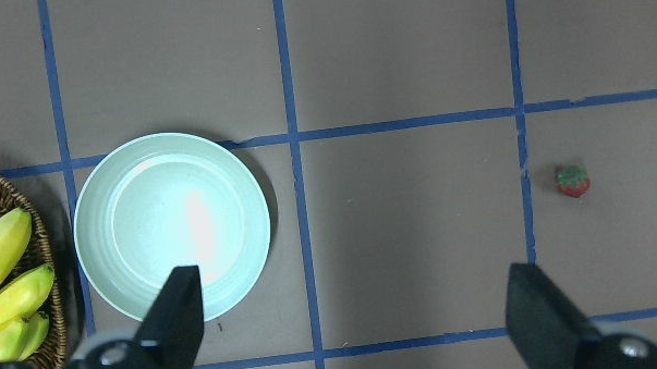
Along the tool's pointing axis, how far past the tip is the plate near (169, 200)? No need to be exact.
approx. 351 mm
The plate sideways from the fingers: how far? No need to be exact.
left 172 mm
